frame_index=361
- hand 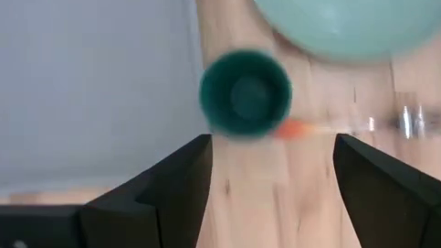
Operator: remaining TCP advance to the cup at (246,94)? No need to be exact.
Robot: 22 cm
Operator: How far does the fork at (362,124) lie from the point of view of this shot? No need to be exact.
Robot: 34 cm
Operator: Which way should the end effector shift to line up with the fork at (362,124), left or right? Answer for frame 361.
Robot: right
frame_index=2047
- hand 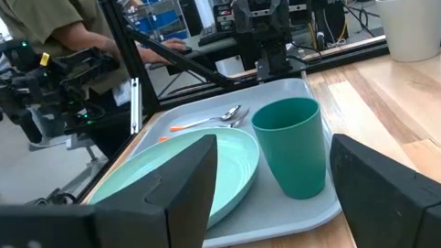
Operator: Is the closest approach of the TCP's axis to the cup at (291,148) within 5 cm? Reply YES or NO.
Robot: NO
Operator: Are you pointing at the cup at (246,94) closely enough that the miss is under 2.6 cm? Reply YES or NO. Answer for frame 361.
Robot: NO
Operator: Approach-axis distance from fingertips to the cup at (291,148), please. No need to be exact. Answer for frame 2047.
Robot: 17 cm
